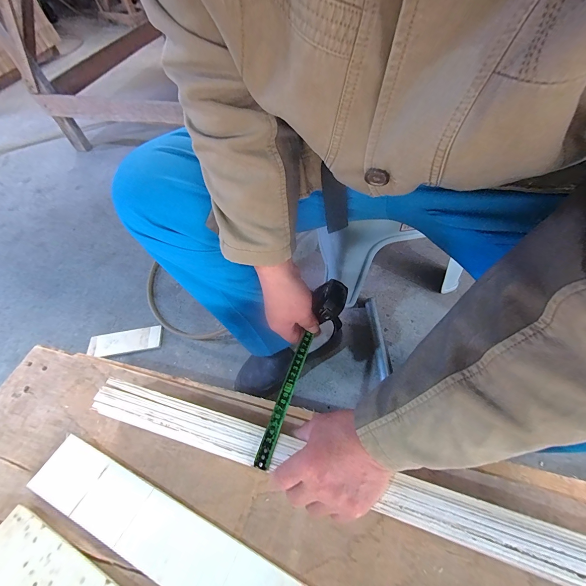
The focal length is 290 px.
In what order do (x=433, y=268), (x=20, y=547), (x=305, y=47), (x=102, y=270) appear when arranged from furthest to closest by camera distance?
(x=102, y=270) > (x=433, y=268) > (x=20, y=547) > (x=305, y=47)

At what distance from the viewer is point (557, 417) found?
19.2 centimetres

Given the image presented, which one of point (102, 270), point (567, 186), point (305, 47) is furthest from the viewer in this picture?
point (102, 270)

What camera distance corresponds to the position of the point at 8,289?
2.883ft

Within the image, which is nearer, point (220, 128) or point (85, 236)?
point (220, 128)

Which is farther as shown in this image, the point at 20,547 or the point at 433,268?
the point at 433,268

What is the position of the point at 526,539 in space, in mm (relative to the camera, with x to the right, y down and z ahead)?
(241, 253, 289)

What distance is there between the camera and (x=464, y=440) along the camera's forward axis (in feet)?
0.78

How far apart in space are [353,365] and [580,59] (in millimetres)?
612

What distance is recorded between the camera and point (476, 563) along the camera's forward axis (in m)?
0.34

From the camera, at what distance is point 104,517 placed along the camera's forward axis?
37.6 cm

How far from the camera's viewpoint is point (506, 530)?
29.7cm

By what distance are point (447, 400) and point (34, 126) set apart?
210.8 cm

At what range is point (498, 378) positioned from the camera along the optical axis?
21.3 cm

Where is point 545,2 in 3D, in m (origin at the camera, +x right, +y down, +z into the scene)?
(0.103, -0.119, 0.114)

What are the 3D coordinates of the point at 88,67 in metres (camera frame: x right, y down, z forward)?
(-0.895, -0.991, 1.270)

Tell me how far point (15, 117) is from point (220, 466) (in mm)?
2100

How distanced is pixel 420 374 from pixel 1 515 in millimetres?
578

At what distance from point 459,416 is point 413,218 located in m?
0.25

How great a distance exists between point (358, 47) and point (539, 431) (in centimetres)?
28.4

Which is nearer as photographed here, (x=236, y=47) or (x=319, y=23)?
(x=319, y=23)

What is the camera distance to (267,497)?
38.6cm

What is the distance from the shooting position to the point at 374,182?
0.815 ft
